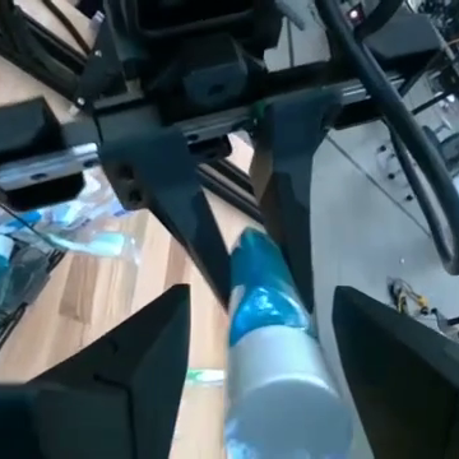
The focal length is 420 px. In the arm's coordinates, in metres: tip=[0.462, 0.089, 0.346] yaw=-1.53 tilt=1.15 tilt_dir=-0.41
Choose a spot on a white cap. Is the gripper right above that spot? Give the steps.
White cap: at (290, 421)
Spot straight below the gripper: (262, 301)
Error right in the image ≈ -0.014 m, ignoring height (the point only appears right of the landing spot because of the viewpoint)
Error up in the image ≈ -0.033 m
Image right, in the arm's axes = (cos(yaw), sin(yaw)) = (cos(-1.53), sin(-1.53)) = (0.041, -0.999)
Image up, in the arm's axes = (-sin(yaw), cos(yaw)) = (0.999, 0.041)
Move = error right × image right + error up × image up = -0.014 × (0.041, -0.999) + (-0.033) × (0.999, 0.041) = (-0.034, 0.013) m
Target = tip + move = (0.462, 0.089) + (-0.034, 0.013) = (0.428, 0.102) m
Length of the move = √((-0.034)² + 0.013²) = 0.036 m
Lined up (within 0.02 m)? 0.036 ≥ 0.02, so no
